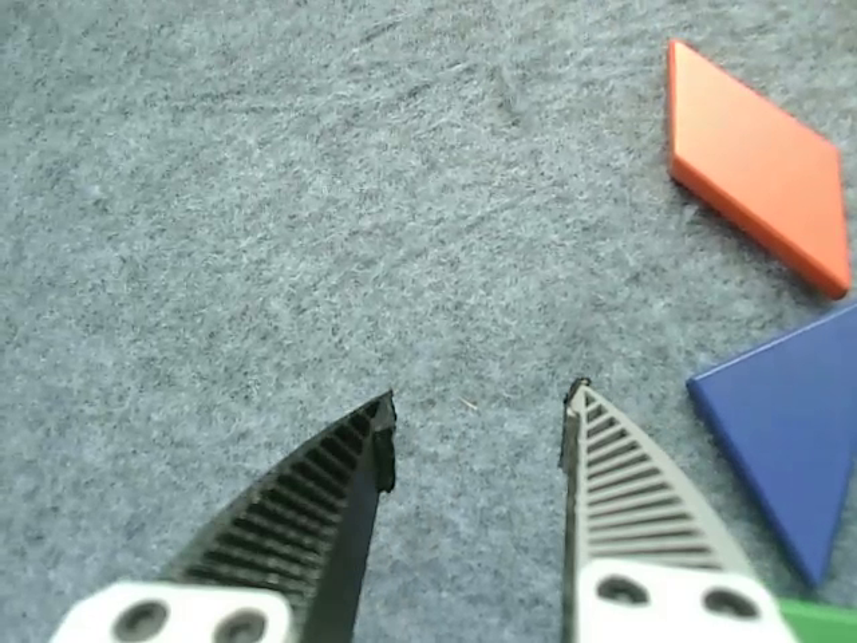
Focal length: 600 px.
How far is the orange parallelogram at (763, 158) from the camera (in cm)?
13.4
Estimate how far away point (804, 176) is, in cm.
13.7
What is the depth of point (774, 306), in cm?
14.1
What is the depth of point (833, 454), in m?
0.123
